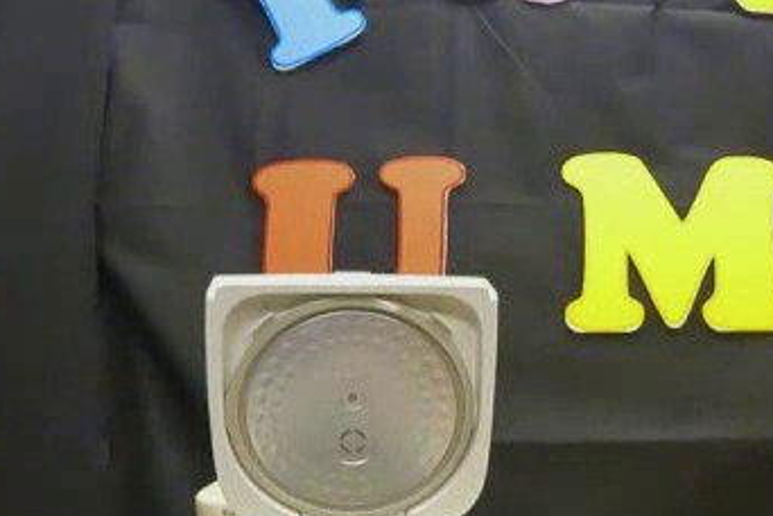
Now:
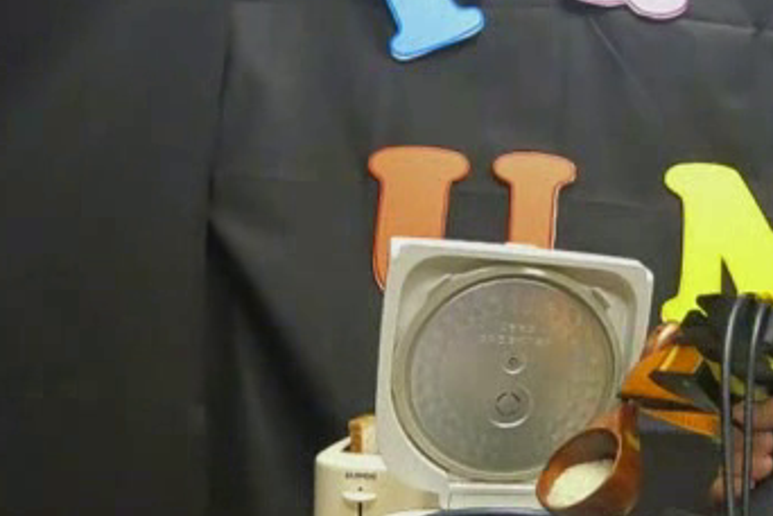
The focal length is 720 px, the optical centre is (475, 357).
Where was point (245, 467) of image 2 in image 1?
[157, 497]
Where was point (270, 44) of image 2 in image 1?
[151, 66]
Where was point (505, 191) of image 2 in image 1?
[393, 198]
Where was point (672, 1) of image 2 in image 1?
out of view
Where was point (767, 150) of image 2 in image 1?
[672, 134]
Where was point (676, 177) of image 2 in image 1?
[575, 170]
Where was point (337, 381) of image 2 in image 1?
hidden
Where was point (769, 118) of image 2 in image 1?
[673, 100]
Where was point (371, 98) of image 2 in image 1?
[254, 113]
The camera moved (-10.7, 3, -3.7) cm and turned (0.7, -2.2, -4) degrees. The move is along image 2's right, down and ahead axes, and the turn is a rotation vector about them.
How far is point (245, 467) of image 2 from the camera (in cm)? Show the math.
In image 1: (157, 497)
Lens distortion: too large to triangulate
Depth by eye: about 105.0 cm
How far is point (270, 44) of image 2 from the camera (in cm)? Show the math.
In image 1: (151, 66)
Lens distortion: too large to triangulate
Depth by eye: about 104.0 cm
